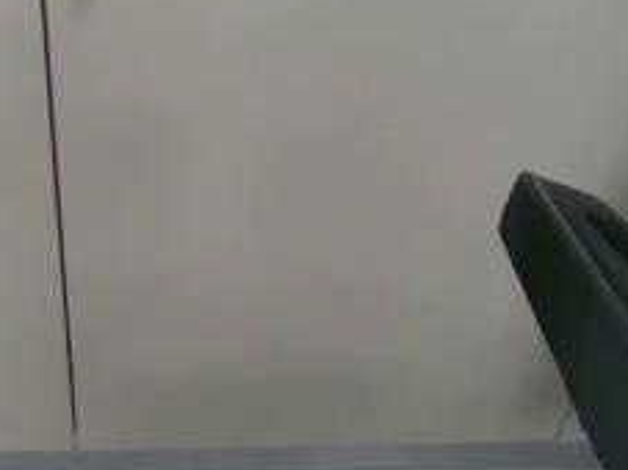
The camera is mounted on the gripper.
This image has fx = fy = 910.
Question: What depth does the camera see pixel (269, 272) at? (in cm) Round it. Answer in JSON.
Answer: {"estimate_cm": 61}

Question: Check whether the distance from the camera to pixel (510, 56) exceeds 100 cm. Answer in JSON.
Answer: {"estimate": false}

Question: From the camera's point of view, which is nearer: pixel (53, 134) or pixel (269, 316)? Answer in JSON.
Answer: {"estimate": "pixel (53, 134)"}

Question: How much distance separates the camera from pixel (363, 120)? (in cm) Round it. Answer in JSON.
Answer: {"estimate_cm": 55}

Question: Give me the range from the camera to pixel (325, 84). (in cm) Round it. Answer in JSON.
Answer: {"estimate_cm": 53}

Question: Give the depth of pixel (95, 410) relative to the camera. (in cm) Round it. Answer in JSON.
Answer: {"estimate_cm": 67}

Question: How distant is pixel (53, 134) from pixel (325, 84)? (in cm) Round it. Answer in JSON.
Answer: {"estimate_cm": 16}

